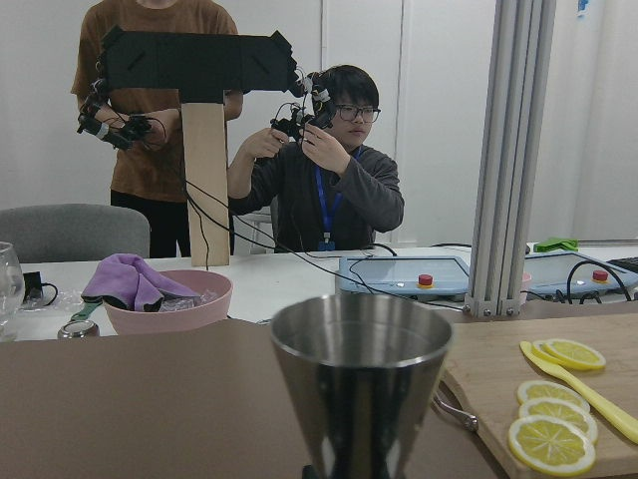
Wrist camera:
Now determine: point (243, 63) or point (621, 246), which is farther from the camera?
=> point (621, 246)
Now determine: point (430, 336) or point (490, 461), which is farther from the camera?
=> point (490, 461)
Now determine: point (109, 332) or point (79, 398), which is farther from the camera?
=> point (109, 332)
